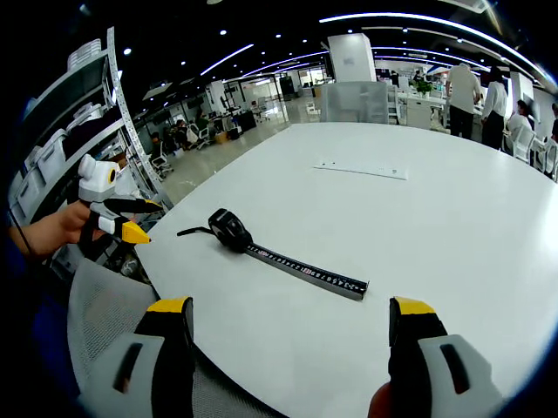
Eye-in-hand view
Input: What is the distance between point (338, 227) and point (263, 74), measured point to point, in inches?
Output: 259.0 inches.
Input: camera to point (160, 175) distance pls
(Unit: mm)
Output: 3707 millimeters.
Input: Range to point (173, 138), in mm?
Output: 4622 millimeters.
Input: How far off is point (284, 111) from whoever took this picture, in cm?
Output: 496.2 centimeters.
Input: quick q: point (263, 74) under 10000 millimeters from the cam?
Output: Yes.
